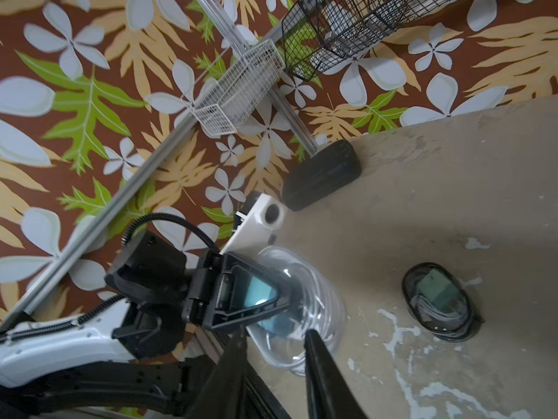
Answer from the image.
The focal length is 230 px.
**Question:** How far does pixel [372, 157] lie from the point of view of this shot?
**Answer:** 27.0 inches

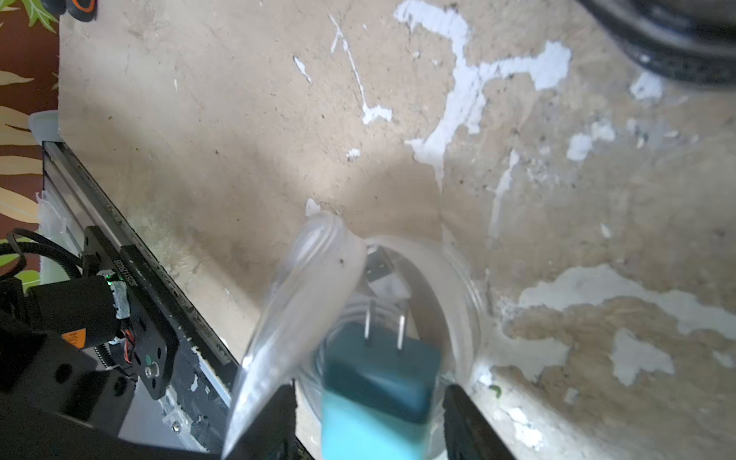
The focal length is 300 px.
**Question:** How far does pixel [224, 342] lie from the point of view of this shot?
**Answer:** 8.8 inches

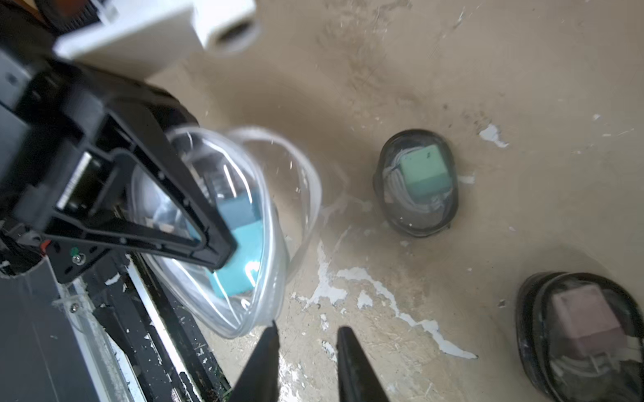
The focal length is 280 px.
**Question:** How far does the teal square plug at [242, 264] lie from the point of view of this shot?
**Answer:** 5.5 inches

